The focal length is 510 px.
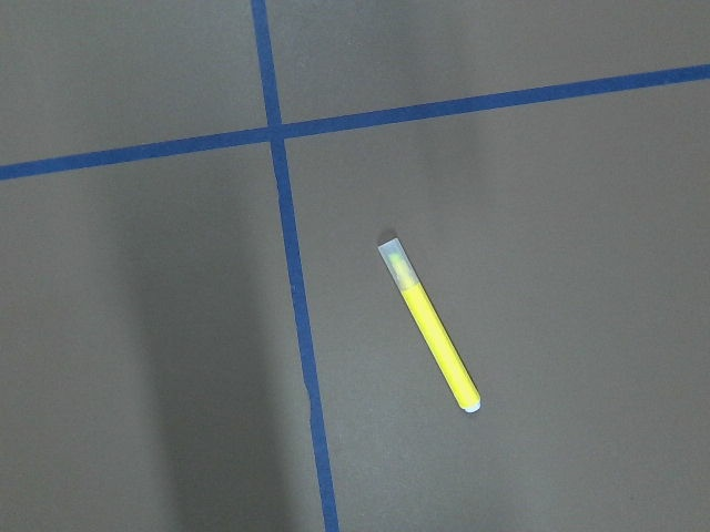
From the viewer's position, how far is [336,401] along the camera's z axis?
37.3 cm

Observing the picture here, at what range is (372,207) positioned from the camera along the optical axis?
1.195ft

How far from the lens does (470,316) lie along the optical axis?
369mm

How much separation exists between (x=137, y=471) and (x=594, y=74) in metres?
0.436

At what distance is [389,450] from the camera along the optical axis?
375 mm

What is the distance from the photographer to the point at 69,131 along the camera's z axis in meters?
0.362

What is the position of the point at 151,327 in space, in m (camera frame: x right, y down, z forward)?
(-0.147, 0.046, 0.370)

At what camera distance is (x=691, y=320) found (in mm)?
368

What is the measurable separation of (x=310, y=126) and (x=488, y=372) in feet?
0.716

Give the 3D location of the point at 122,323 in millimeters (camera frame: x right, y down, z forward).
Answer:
(-168, 43, 370)

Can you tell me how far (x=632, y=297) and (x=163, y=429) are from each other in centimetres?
35.3

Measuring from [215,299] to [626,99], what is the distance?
0.324 meters

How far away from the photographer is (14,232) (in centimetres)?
36.6

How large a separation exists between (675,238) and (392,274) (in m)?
0.204

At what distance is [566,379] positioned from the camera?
0.371 metres

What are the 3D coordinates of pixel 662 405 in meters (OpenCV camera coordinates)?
(0.224, 0.103, 0.371)

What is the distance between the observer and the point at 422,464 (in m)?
0.375

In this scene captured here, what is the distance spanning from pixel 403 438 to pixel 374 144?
213mm
